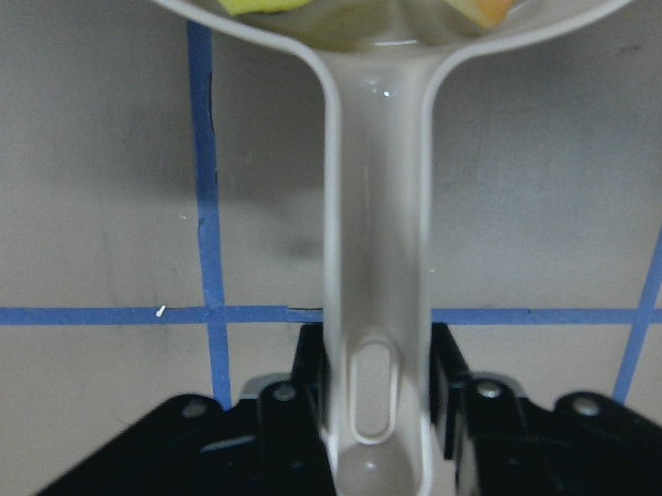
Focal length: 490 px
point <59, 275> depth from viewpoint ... 0.244 m.
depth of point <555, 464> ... 0.103 m.
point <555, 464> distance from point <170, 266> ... 0.195 m.
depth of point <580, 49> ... 0.230 m.
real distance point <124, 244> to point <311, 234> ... 0.091 m.
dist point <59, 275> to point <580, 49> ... 0.273 m.
